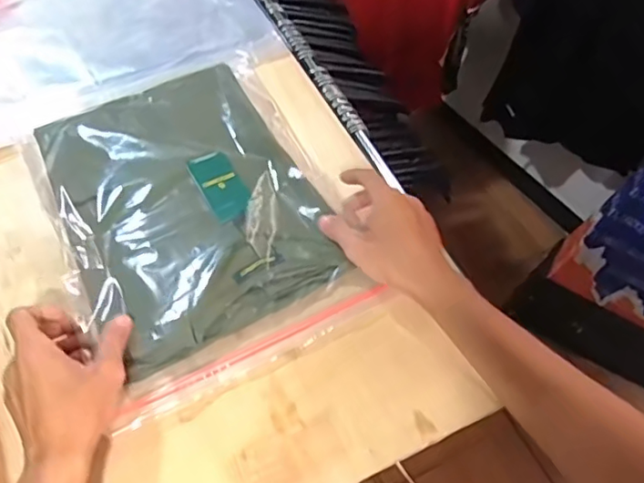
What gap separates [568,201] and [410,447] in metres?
1.514

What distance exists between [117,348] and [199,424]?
9.5cm

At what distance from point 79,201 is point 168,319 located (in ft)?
0.543

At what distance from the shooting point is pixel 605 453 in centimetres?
39.5

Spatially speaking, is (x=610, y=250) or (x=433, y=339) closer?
(x=433, y=339)

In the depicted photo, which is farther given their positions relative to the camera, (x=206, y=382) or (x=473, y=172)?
(x=473, y=172)

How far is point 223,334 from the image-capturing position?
0.519 meters

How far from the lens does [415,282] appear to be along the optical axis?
482 millimetres

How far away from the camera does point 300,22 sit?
1.222 m

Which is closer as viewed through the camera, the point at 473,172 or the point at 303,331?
the point at 303,331

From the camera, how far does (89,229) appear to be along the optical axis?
56.8 centimetres

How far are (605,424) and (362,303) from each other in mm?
223

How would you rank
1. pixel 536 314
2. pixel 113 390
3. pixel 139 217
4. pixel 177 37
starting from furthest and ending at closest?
1. pixel 536 314
2. pixel 177 37
3. pixel 139 217
4. pixel 113 390

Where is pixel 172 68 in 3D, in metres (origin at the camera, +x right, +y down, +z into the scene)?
(-0.187, -0.216, 0.712)

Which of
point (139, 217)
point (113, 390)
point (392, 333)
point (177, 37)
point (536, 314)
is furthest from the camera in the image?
point (536, 314)

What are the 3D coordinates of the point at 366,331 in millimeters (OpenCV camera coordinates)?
(40, 81, 518)

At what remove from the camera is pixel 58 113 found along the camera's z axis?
2.211 ft

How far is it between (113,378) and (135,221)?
0.586 feet

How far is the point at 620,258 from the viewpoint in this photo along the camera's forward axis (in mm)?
1405

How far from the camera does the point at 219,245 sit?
1.833 ft

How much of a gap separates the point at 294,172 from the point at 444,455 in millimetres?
1043

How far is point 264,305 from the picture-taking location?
53.8 centimetres

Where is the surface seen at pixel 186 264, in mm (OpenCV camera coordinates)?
(-132, 22, 552)
